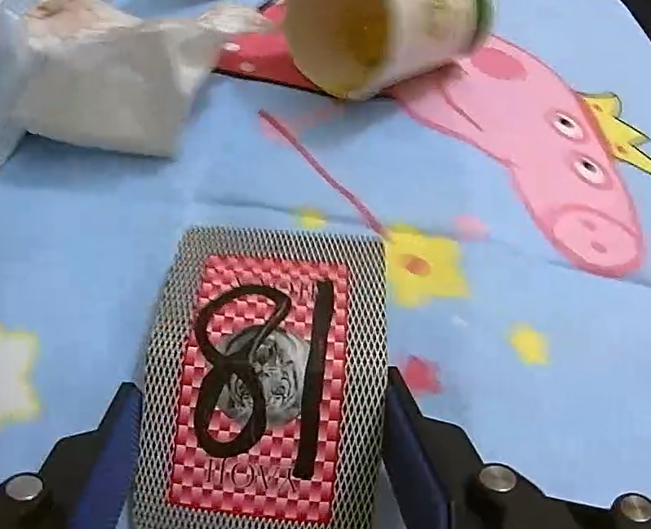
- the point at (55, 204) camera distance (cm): 16.1
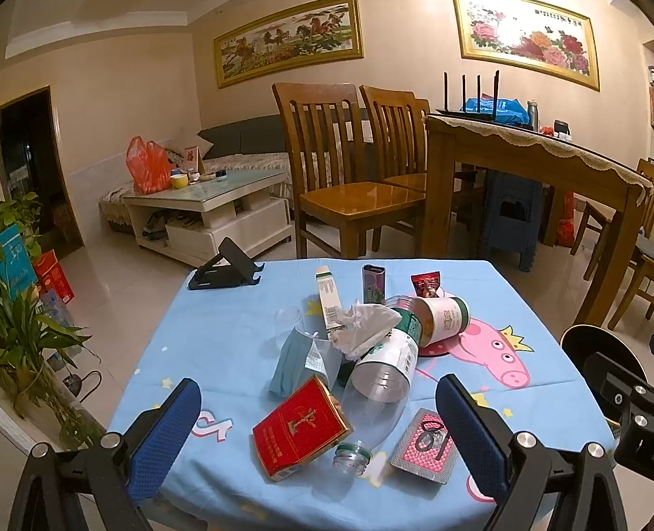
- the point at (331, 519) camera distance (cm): 17.9
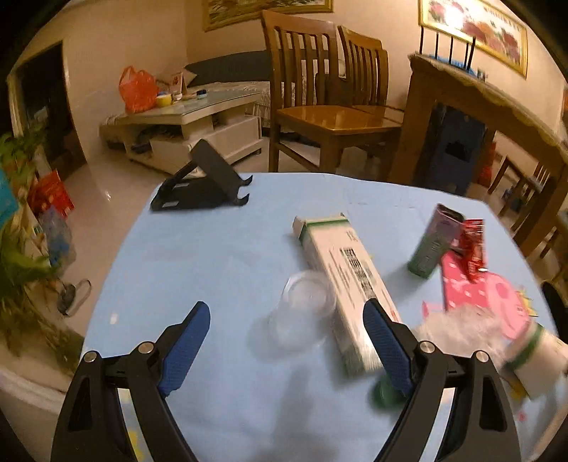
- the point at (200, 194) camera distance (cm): 28.8
